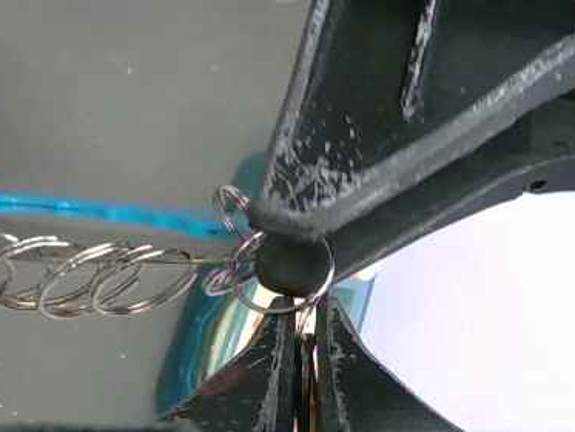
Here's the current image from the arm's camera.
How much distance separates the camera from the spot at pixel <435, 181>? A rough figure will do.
0.14 m
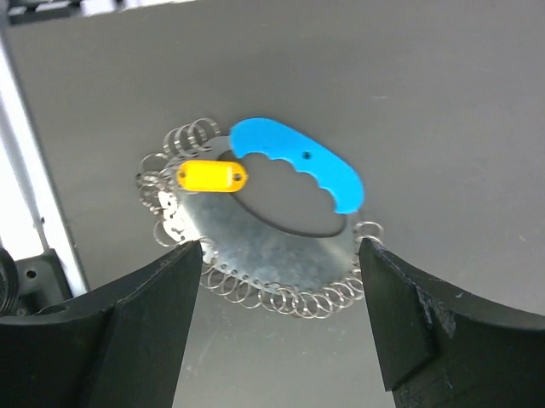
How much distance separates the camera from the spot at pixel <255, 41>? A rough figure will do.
0.24 m
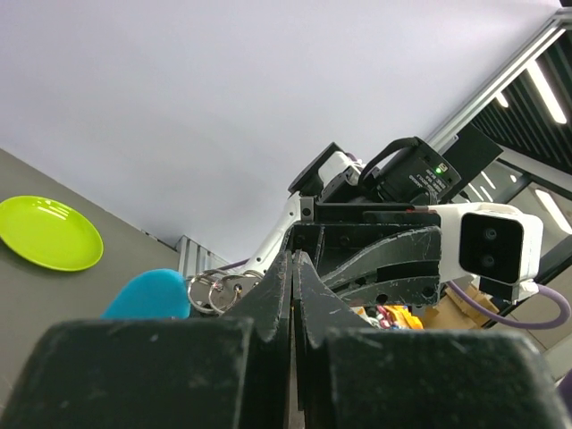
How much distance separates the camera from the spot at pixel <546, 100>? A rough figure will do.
3.37 m
